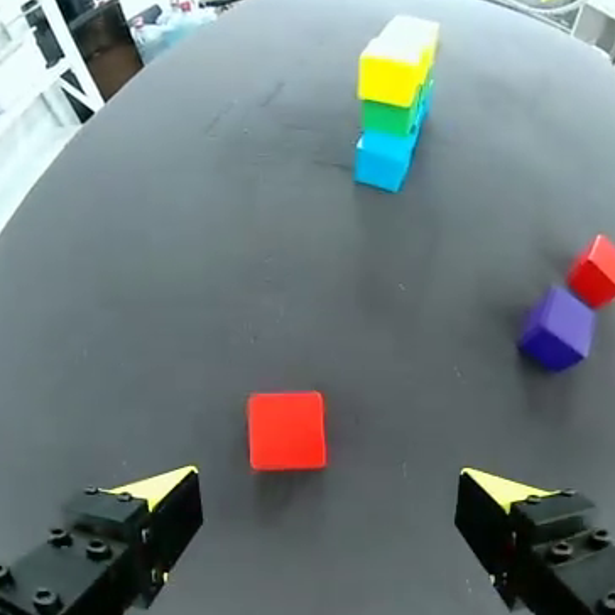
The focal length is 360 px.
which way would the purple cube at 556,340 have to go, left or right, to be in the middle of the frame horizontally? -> Left
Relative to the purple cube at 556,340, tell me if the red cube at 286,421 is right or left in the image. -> Left
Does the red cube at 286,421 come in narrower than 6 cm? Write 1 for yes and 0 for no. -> 1
